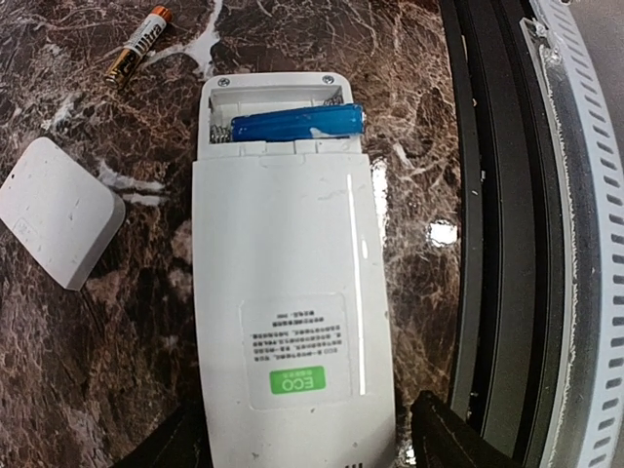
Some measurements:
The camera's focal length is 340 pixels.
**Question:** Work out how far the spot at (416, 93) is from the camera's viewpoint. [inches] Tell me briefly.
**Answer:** The distance between the lens and the spot at (416, 93) is 5.0 inches.

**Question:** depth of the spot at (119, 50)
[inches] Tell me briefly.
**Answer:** The distance between the lens and the spot at (119, 50) is 4.7 inches.

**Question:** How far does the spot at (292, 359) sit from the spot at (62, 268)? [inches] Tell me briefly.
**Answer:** The estimated distance from the spot at (292, 359) to the spot at (62, 268) is 3.1 inches.

